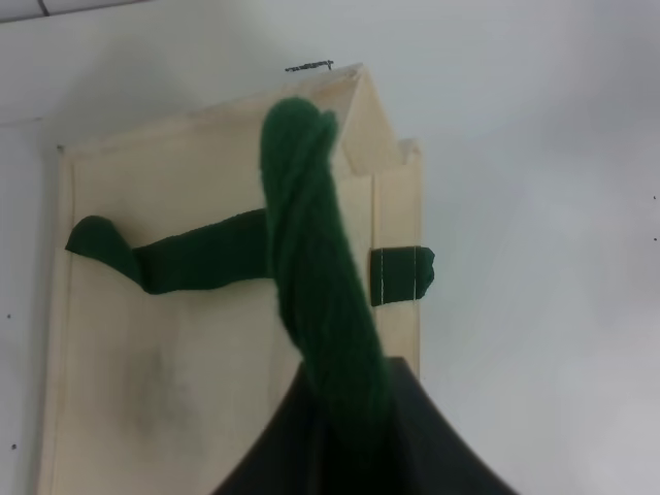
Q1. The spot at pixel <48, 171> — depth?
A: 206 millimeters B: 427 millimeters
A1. B

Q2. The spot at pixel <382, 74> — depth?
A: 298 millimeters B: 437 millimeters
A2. B

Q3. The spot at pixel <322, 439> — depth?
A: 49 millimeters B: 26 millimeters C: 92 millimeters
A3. C

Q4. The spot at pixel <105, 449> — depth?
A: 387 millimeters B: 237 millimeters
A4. A

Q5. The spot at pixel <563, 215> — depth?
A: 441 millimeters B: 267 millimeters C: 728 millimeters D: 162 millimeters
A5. A

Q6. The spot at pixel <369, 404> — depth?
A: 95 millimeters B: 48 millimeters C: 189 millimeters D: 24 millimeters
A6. A

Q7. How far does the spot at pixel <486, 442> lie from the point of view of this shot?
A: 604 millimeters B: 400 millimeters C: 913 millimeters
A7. B

